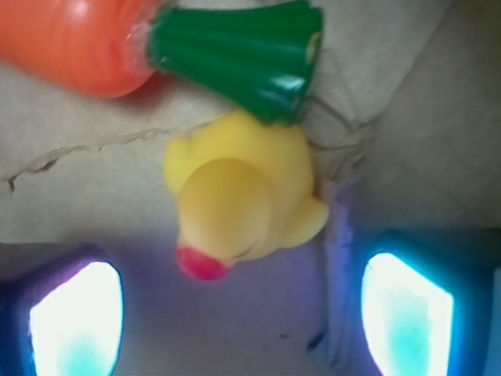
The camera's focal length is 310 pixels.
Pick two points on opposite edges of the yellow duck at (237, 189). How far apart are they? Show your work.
True span ≈ 2.9 cm
Endpoints: (178, 214), (311, 160)
Apparent span = √((311 − 178)² + (214 − 160)²) = 144 px
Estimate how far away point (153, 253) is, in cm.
8.1
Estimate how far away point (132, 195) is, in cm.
8.1
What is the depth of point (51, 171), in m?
0.08
